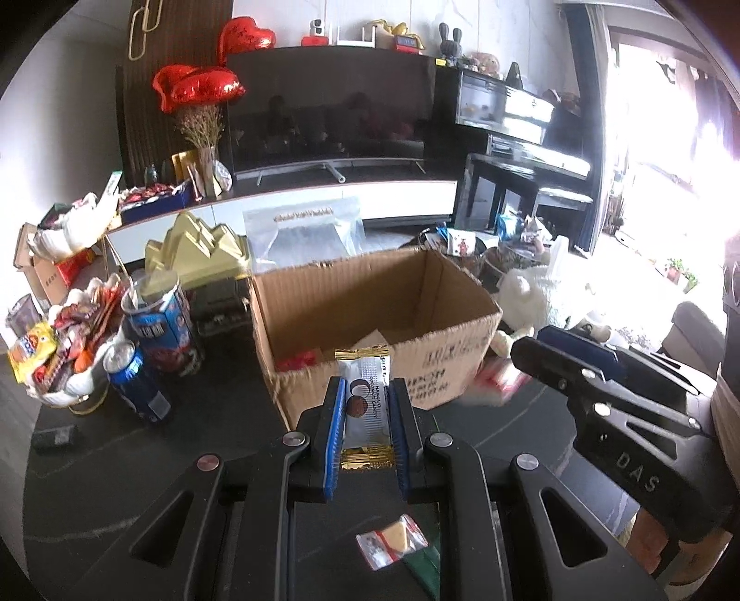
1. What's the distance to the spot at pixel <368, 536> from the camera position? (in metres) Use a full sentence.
In camera coordinates, the spot at pixel <368, 536> has a depth of 0.220 metres.
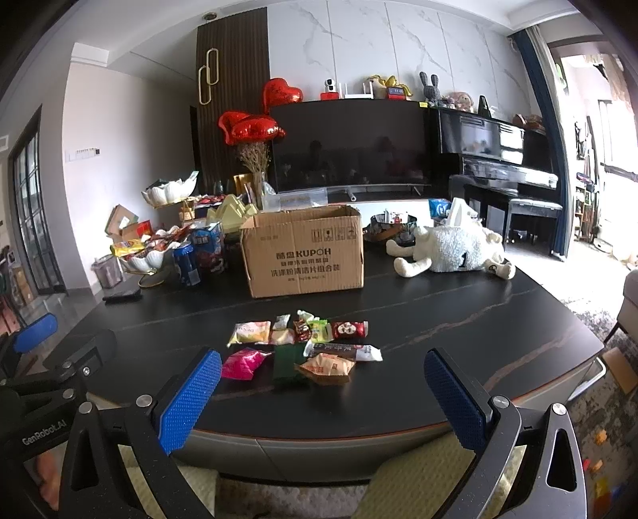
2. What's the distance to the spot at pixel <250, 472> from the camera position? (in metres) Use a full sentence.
In camera coordinates, the spot at pixel <250, 472> has a depth of 0.275 metres.
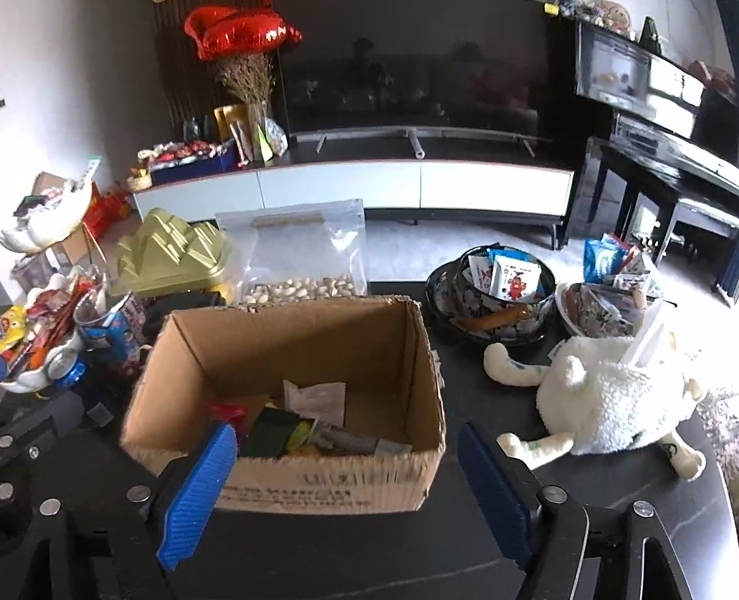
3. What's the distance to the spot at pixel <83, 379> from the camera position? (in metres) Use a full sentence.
In camera coordinates, the spot at pixel <83, 379> has a depth of 0.309 metres.
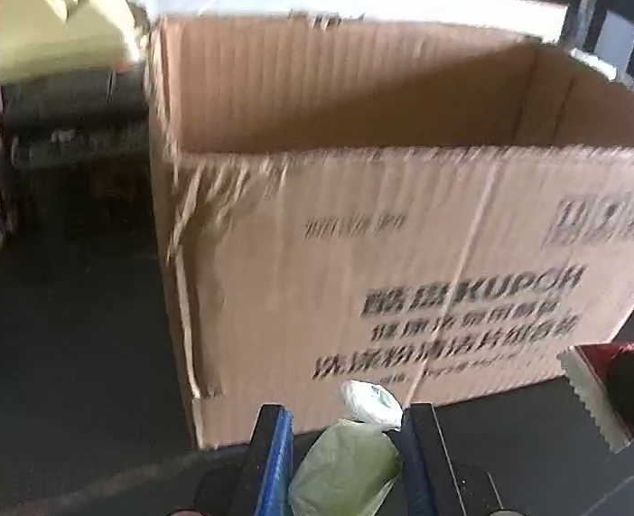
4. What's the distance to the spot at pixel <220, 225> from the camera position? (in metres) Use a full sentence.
In camera coordinates, the spot at pixel <220, 225> has a depth of 0.159 metres.
